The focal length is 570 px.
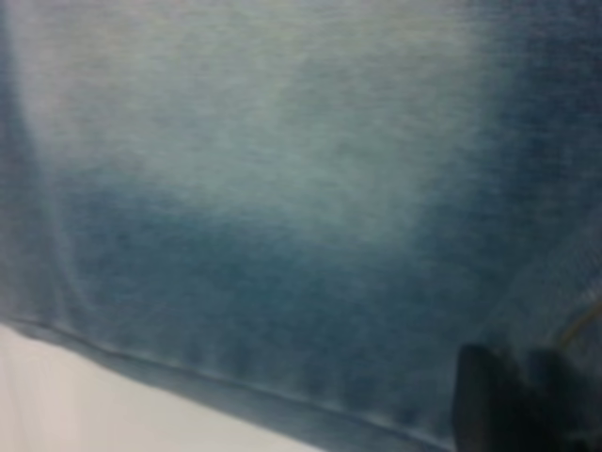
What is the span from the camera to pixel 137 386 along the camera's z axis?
0.248 meters

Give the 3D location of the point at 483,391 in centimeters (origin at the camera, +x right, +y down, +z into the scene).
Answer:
(3.4, 2.9, 10.3)

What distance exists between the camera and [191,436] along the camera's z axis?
23.6cm

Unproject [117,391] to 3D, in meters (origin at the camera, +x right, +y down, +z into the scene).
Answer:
(-0.080, 0.072, 0.258)

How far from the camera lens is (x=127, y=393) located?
0.834ft

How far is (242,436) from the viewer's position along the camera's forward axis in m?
0.217

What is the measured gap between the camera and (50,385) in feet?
0.954

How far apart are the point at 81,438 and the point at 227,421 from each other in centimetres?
11.0

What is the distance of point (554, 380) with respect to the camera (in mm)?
123

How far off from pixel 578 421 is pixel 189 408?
0.157 metres

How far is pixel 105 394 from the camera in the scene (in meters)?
0.264

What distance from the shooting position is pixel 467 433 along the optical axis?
0.115m

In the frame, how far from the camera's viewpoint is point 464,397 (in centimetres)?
11.9

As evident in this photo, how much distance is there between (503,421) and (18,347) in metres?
0.274

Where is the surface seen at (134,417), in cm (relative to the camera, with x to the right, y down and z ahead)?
(-7.2, 8.3, 25.7)
